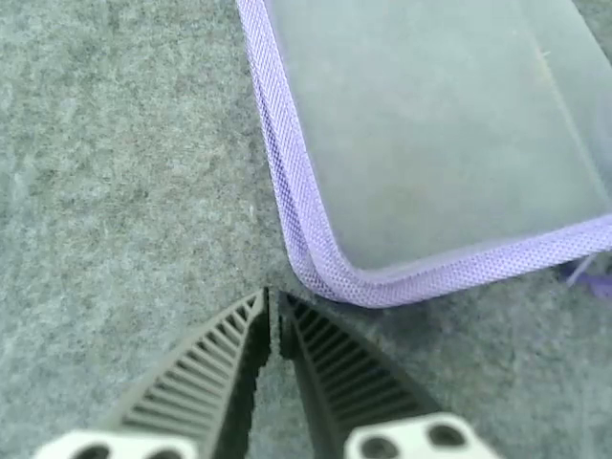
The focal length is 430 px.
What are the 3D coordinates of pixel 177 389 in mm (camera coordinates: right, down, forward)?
(-26, 33, 88)

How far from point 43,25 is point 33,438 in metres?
0.153

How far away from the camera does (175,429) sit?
0.077 metres

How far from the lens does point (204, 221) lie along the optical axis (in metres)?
0.157

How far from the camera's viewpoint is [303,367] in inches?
4.05

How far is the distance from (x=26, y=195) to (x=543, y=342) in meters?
0.193

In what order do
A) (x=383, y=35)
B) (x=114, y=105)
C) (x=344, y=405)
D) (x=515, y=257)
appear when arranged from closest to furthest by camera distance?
1. (x=344, y=405)
2. (x=515, y=257)
3. (x=114, y=105)
4. (x=383, y=35)

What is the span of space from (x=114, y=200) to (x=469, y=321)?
13.6 centimetres

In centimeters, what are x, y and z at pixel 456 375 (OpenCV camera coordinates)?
(5.3, 5.1, 15.1)

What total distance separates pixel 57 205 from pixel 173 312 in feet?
0.186

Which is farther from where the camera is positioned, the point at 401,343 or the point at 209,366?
the point at 401,343

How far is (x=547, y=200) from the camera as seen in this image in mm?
172

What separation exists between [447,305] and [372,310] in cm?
2.8

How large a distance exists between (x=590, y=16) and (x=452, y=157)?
105 millimetres

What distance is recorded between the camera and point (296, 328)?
0.371ft

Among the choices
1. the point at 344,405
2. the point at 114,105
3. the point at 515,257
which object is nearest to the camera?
the point at 344,405

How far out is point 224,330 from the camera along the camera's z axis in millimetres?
114

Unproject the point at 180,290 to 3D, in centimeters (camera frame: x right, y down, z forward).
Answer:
(-4.3, 2.1, 15.0)

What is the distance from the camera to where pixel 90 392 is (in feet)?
0.455

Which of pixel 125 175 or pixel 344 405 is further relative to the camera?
pixel 125 175

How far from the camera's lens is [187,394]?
0.087 metres

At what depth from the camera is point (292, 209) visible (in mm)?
154

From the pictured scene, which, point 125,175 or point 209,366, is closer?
point 209,366
